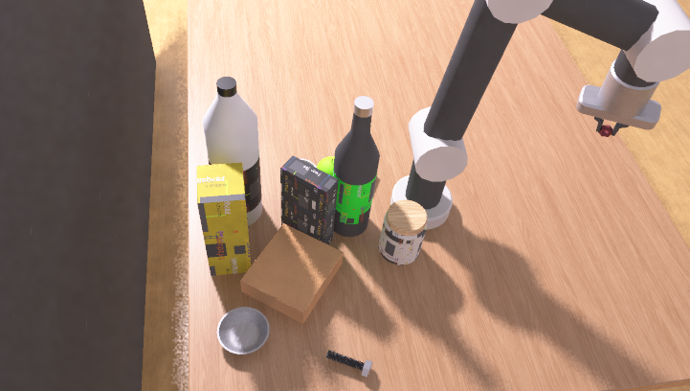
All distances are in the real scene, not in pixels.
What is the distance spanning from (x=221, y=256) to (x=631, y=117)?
70.4 centimetres

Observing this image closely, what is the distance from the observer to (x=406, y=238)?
40.61 inches

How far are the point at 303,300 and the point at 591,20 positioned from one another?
598 millimetres

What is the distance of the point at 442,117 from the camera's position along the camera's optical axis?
97.1 cm

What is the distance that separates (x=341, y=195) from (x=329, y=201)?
51 mm

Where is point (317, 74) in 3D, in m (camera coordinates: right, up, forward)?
(-0.066, 0.285, 1.424)

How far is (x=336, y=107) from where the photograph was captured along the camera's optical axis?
1.35 meters

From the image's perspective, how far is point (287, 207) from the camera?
3.495 ft

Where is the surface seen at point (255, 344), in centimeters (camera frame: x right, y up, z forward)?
(-14.7, -24.3, 97.5)

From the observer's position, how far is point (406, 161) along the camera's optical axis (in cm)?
126.7

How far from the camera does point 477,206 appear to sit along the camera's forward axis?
1.20 m

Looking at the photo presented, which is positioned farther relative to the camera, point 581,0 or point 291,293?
point 291,293

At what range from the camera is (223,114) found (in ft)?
3.06

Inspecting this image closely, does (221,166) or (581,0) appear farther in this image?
(221,166)

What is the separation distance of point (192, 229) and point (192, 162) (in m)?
0.17

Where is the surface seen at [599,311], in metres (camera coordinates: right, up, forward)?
(0.452, -0.207, 1.070)

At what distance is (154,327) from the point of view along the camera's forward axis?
1.90 meters

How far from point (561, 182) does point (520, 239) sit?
0.19 m

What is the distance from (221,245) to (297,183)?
0.16 metres

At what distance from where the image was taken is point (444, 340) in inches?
39.80
